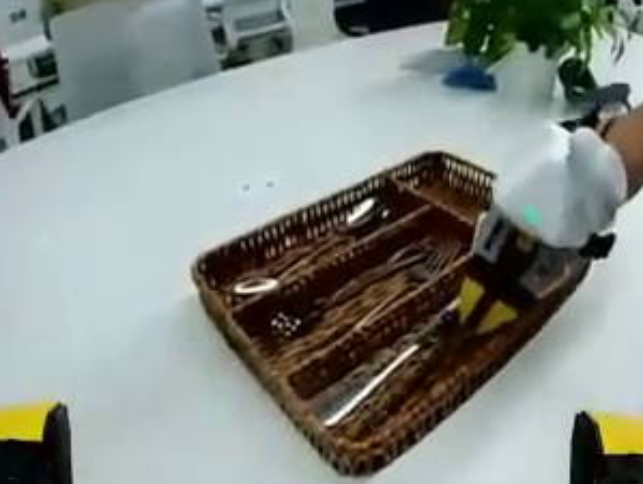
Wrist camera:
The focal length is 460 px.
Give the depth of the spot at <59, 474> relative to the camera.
0.078 m
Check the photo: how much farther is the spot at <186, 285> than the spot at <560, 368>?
0.129 m
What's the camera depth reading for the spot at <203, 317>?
0.440 m
